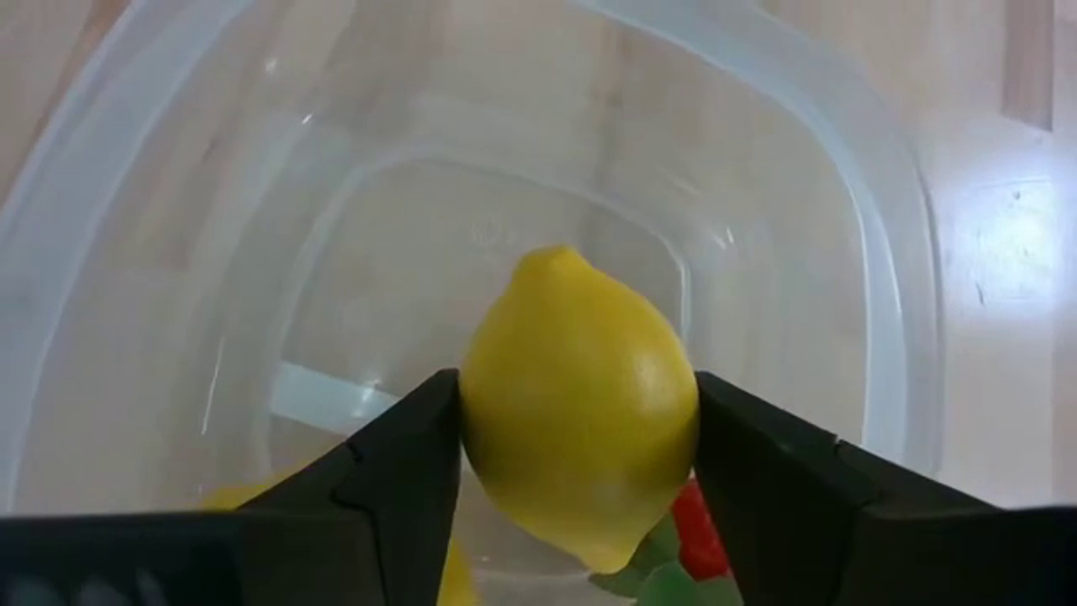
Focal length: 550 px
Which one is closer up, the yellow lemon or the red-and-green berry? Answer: the yellow lemon
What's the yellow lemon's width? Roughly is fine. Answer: 45 mm
